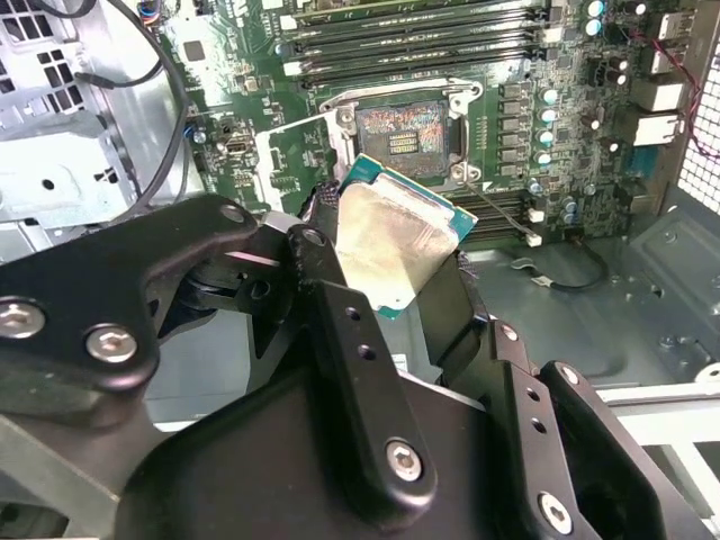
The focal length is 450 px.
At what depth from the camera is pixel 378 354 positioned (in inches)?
3.14

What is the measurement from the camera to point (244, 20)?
259 millimetres

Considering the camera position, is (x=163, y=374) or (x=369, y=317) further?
(x=163, y=374)

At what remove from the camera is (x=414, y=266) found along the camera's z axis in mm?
152

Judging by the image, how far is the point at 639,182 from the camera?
0.981ft

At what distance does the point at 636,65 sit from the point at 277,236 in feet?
0.862

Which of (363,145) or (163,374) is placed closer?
(163,374)

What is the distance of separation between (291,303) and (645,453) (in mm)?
82

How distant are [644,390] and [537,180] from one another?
155 millimetres

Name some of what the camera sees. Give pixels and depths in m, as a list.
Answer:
- thin locking lever (510, 221): 0.323 m
- cpu cover (348, 119): 0.282 m

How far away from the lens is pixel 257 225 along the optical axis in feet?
0.354

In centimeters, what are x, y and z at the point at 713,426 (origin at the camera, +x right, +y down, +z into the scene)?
(18.1, 8.1, 22.4)

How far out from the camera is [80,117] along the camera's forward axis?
0.230 metres

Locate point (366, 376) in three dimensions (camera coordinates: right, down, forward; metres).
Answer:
(0.001, 0.018, 0.073)

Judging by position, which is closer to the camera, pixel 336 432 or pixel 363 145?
pixel 336 432

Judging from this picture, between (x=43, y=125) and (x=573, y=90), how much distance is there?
0.303 metres

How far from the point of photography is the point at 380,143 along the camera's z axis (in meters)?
0.295

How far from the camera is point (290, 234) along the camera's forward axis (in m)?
0.113
